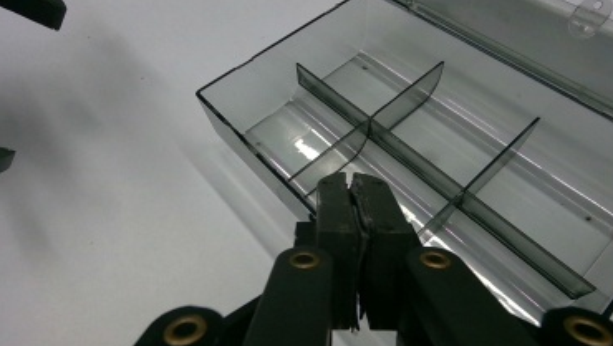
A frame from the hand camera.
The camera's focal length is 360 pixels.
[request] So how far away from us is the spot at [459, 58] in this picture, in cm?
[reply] 19.5cm.
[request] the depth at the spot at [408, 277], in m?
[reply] 0.068m.
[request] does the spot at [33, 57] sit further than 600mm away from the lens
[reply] No.
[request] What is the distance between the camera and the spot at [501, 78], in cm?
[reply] 18.0cm.
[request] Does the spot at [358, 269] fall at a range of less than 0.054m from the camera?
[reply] No.
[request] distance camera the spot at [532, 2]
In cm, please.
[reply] 25.9cm.
